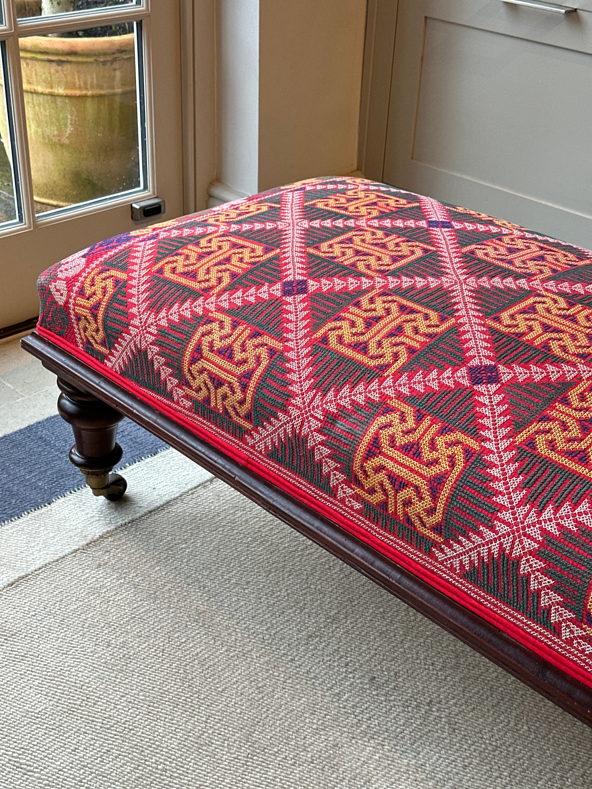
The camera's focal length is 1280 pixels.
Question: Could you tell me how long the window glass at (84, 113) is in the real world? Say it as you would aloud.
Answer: Thirty-three centimetres

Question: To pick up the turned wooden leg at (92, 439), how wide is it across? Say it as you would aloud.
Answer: Nine centimetres

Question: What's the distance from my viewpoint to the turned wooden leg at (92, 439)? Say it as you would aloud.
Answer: One hundred eighty centimetres

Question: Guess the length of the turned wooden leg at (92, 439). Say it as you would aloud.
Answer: Nineteen centimetres

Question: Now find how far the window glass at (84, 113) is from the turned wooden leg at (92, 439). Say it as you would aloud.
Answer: Eighty-five centimetres

